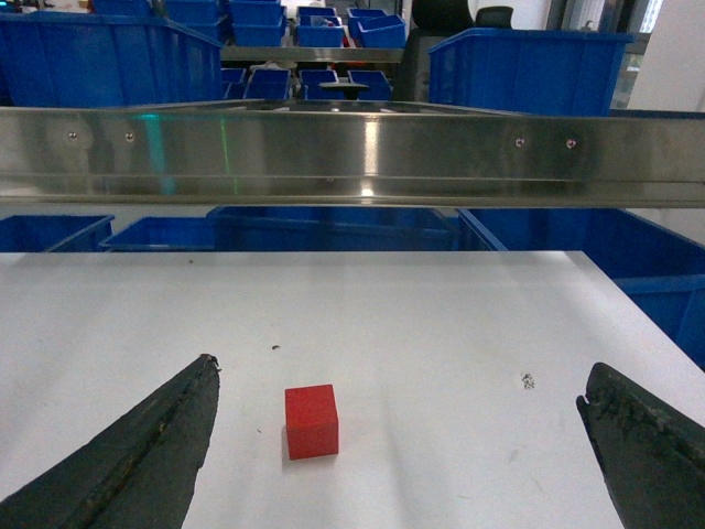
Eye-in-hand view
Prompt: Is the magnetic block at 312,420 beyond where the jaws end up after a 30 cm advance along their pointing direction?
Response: No.

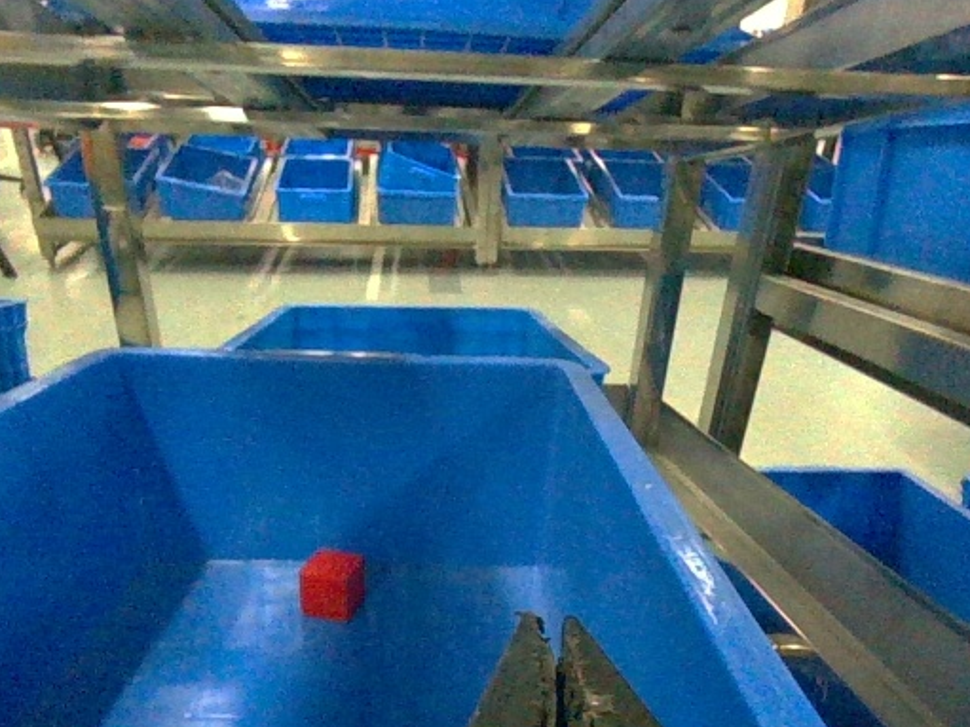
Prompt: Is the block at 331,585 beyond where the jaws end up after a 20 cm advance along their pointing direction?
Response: Yes.

